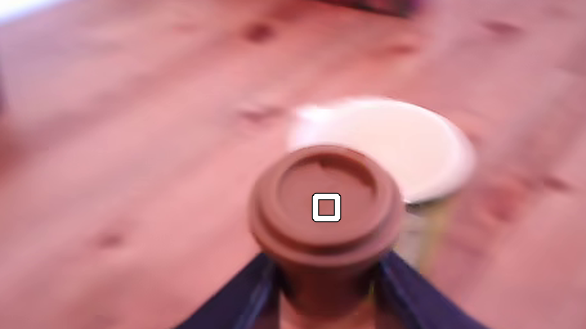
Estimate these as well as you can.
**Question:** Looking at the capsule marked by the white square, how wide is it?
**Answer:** 2.8 cm

